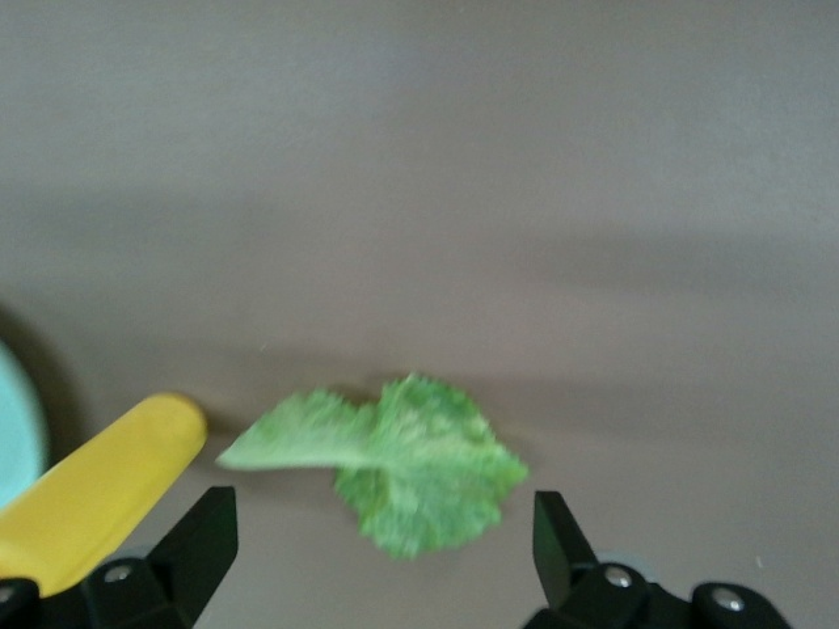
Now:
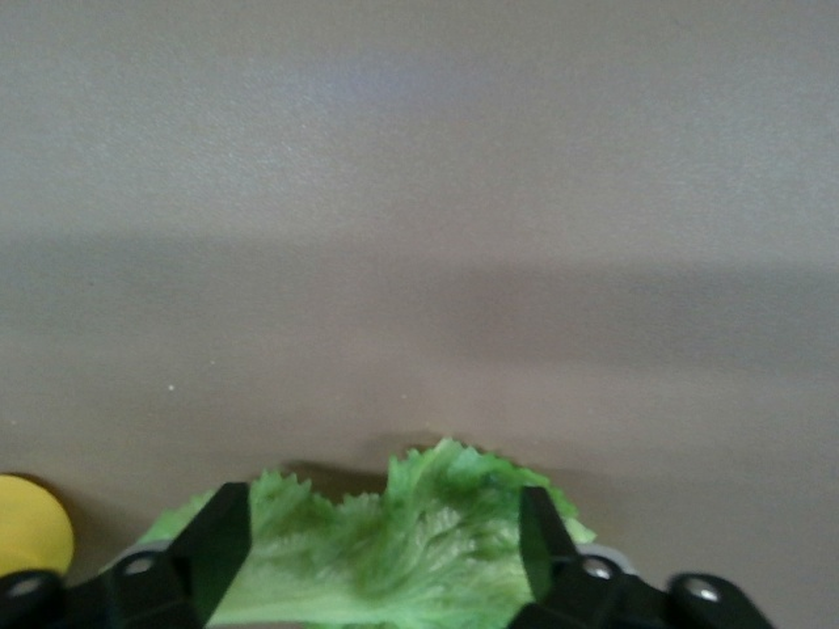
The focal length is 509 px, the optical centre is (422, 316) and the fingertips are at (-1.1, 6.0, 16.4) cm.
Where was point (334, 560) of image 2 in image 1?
[352, 437]
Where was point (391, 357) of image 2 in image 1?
[383, 329]
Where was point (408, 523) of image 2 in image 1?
[391, 418]
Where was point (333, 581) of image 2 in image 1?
[352, 447]
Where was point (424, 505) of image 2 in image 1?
[399, 408]
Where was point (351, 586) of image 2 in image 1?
[361, 450]
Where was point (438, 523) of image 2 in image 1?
[407, 418]
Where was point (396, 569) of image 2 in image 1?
[384, 441]
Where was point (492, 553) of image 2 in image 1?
[435, 435]
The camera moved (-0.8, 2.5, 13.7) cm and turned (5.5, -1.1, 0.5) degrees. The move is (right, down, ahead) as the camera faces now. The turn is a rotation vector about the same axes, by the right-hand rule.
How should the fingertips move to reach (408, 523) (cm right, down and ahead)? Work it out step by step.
In image 1: (391, 418)
Lens distortion: small
Corrected for the turn = (391, 418) rotated by (-5.5, 1.1, -0.5) degrees = (401, 470)
Shift in y = 470 − 523 = -53 px
Pixels from centre = 470 − 316 = 154 px
Depth = (focal length × move down − pixels from centre × move ahead) / shift = (509 × 2.5 − 154 × 13.7) / (-53) = (1272.5 − 2109.8) / (-53) = -837.3 / (-53) = 15.8 cm
Right of the camera = (x − centre x) × depth / focal length = (408 − 422) × 15.8 / 509 = -0.4 cm
Down from the camera = (y − centre y) × depth / focal length = (523 − 316) × 15.8 / 509 = 6.4 cm
Offset = (right, down, depth) − fingertips = (-0.4, 6.4, 15.8) − (-1.1, 6.0, 16.4) = (0.7, 0.4, -0.6) cm
If I closed now, would that point be between the fingertips? yes
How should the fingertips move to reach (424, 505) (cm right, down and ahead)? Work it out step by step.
In image 1: (399, 408)
Lens distortion: small
Corrected for the turn = (399, 408) rotated by (-5.5, 1.1, -0.5) degrees = (409, 460)
Shift in y = 460 − 505 = -45 px
Pixels from centre = 460 − 316 = 144 px
Depth = (focal length × move down − pixels from centre × move ahead) / shift = (509 × 2.5 − 144 × 13.7) / (-45) = (1272.5 − 1972.8) / (-45) = -700.3 / (-45) = 15.6 cm
Right of the camera = (x − centre x) × depth / focal length = (424 − 422) × 15.6 / 509 = 0.1 cm
Down from the camera = (y − centre y) × depth / focal length = (505 − 316) × 15.6 / 509 = 5.8 cm
Offset = (right, down, depth) − fingertips = (0.1, 5.8, 15.6) − (-1.1, 6.0, 16.4) = (1.2, -0.2, -0.8) cm
If I closed now, would that point be between the fingertips? yes
